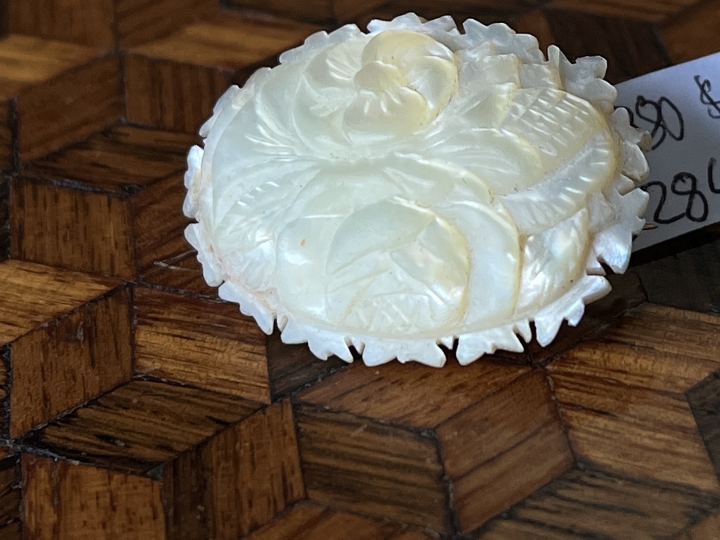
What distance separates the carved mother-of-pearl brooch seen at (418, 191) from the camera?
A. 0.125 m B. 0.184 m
A. 0.125 m
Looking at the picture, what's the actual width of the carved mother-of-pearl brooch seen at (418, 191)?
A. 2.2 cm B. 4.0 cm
B. 4.0 cm
